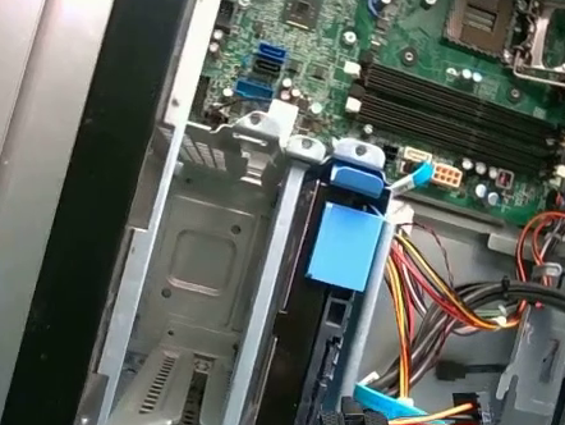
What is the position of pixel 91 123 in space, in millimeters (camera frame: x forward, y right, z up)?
(144, -52, 24)

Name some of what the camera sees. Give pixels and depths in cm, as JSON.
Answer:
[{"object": "disk", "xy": [311, 346], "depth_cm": 16.9}]

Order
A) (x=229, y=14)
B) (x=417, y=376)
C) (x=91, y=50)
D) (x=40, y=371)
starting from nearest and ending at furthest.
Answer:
(x=40, y=371)
(x=417, y=376)
(x=229, y=14)
(x=91, y=50)

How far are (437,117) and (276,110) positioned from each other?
0.384 feet

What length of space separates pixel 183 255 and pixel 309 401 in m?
0.164

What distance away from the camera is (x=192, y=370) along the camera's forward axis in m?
0.274

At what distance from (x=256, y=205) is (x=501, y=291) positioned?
0.154 m

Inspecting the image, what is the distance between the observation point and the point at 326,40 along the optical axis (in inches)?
12.08

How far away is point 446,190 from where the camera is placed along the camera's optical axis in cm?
31.3

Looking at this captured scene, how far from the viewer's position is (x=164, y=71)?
146 mm

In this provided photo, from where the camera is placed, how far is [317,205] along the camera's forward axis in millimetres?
169

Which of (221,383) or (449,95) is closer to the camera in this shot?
(221,383)

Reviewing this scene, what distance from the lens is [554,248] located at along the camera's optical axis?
0.302m

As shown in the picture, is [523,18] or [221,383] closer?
[221,383]

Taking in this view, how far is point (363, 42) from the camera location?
1.014ft

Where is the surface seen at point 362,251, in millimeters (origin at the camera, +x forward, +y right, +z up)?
(166, 27, -13)

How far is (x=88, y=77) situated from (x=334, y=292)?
22.6 cm

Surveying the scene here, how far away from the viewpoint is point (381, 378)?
0.833 feet
